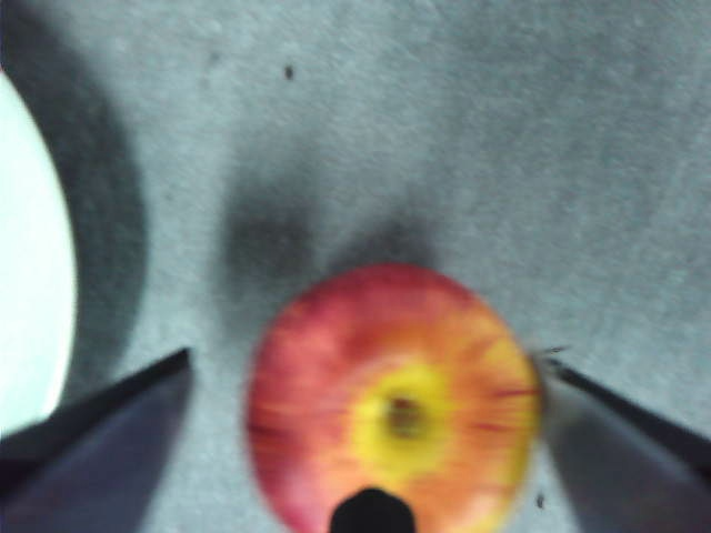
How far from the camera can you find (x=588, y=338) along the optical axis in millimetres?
169

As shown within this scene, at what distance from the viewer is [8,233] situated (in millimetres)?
157

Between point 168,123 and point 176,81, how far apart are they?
14 millimetres

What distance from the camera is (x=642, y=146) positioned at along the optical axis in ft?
0.549

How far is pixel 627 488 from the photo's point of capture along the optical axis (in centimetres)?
9.4

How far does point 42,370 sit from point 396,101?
13.7cm

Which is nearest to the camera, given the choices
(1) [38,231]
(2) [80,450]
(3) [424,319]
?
(2) [80,450]

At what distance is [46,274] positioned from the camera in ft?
0.492

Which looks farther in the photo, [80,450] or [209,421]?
[209,421]

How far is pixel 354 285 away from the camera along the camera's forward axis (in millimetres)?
112

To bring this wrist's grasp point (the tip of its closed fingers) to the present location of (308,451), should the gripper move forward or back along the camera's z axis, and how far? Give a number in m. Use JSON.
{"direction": "back", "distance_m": 0.030}

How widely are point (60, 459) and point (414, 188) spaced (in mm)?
122

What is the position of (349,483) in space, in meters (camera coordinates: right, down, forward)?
(-0.003, 0.046, 0.105)

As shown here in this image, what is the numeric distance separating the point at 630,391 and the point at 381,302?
0.112 m

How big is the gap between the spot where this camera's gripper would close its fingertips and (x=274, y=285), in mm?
48

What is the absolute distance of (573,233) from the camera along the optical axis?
168 millimetres

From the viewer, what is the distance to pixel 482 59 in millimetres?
165

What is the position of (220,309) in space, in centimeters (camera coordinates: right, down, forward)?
(-4.8, 1.5, 16.6)

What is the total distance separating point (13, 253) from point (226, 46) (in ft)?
0.308

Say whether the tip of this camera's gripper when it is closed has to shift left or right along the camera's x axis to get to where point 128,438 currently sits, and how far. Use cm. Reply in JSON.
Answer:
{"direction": "left", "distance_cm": 4.6}

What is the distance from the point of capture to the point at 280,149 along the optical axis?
165 mm

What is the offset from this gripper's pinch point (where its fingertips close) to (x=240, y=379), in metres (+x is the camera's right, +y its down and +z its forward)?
(-0.041, 0.012, 0.034)

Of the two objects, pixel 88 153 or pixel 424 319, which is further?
pixel 88 153

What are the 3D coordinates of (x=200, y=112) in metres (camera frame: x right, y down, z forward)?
(-0.054, -0.050, 0.164)

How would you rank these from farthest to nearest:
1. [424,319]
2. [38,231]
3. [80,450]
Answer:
1. [38,231]
2. [424,319]
3. [80,450]

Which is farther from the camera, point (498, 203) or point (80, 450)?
point (498, 203)

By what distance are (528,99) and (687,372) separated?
10.7 cm
